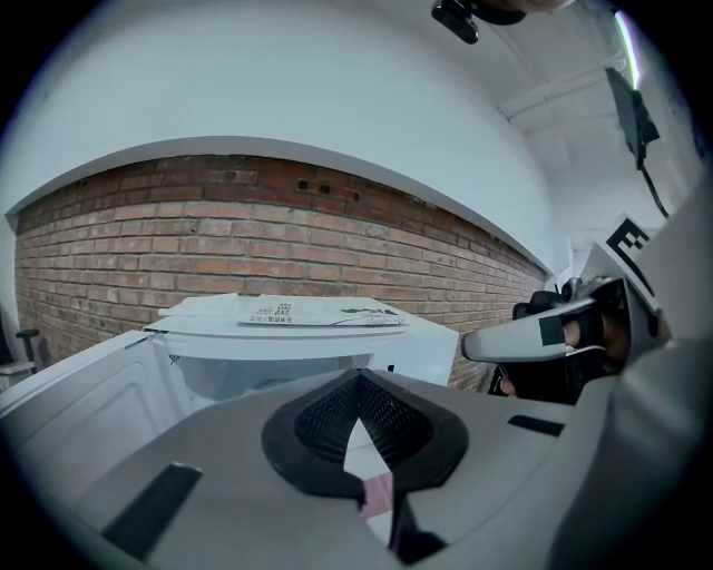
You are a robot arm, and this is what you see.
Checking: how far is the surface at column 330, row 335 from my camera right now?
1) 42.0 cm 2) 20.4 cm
2
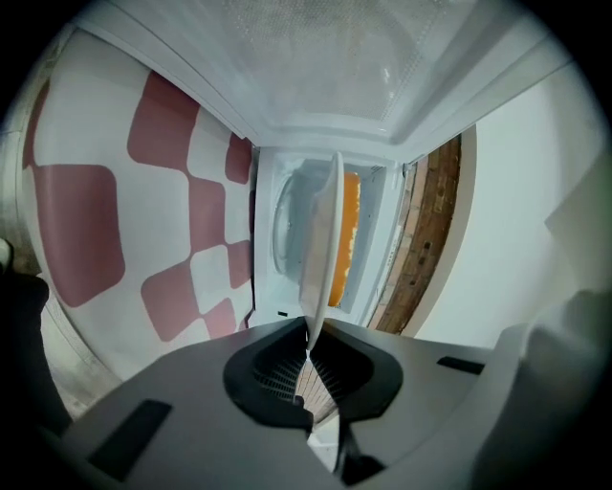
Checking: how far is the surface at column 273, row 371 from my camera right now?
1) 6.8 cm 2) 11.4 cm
1
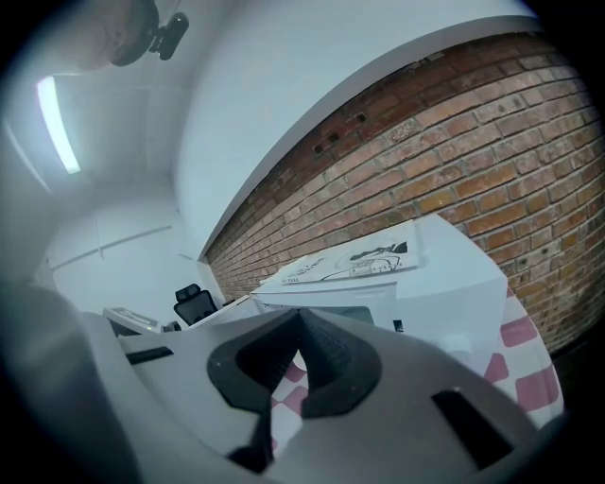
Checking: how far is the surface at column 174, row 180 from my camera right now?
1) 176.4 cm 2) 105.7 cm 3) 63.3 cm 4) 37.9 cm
1
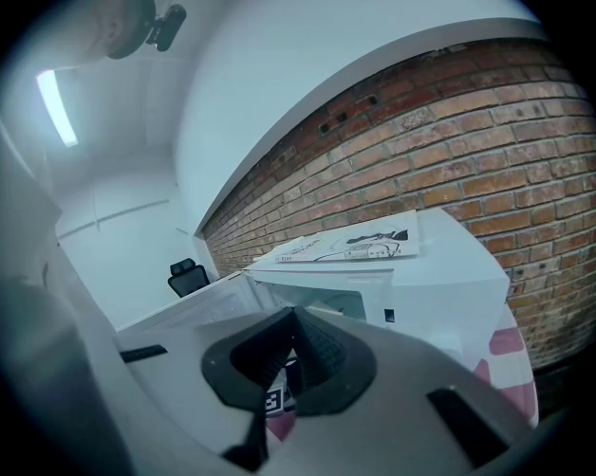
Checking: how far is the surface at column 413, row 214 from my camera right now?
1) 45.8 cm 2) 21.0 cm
2
